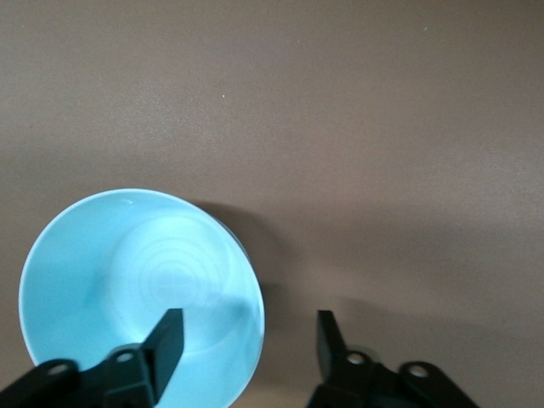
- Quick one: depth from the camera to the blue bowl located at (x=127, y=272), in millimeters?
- 193 millimeters
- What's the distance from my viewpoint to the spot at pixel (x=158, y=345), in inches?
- 4.8 inches
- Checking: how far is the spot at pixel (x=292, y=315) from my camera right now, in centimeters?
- 19.0 centimeters
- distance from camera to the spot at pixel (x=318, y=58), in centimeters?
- 17.8 centimeters
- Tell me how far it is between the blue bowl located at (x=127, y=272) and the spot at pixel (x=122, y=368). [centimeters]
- 9.5 centimeters
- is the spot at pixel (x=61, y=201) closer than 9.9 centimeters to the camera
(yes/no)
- no
